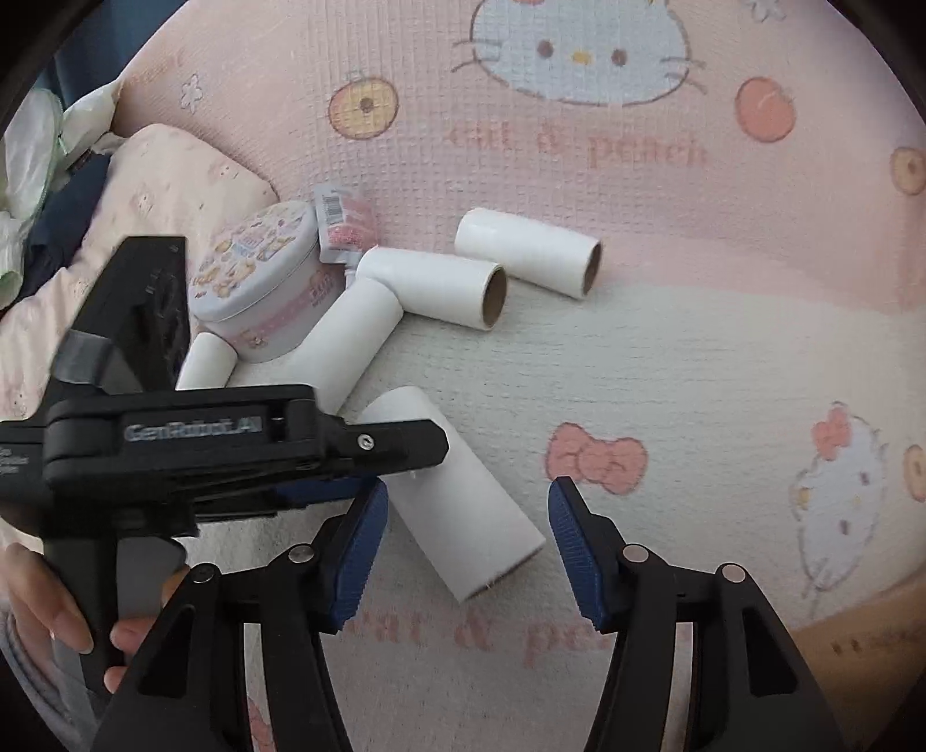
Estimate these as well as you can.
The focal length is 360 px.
Give me the width of the smaller tube at <451, 288>, please. I need it in millimeters. Leave out the unit.
=> 41
Depth estimate for the small labelled packet, please. I need it in millimeters. Leave out the unit.
=> 242
Where along the depth axis is the white cardboard tube at <467, 526>, counting from the camera? I need it in millimeters. Leave out the unit.
=> 133
